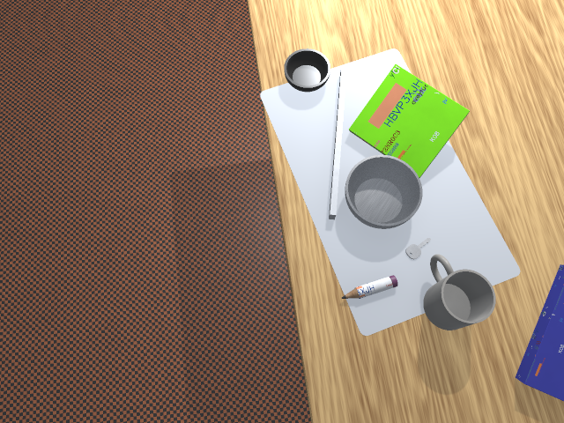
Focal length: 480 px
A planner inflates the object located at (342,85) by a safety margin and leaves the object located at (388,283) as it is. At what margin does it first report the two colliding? 11.8 cm.
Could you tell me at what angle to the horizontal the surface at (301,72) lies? 0 degrees.
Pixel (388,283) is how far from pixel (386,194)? 15.5 cm.
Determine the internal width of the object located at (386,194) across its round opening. 11.4 cm.
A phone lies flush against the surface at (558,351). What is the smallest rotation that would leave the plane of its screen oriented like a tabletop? 16 degrees.
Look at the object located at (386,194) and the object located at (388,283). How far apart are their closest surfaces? 7.3 cm.
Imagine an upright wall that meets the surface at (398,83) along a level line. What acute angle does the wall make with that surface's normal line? 23 degrees.
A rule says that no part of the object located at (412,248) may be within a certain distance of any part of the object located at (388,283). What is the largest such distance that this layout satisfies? 4.4 cm.
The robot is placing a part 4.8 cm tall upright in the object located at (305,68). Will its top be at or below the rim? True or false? False.
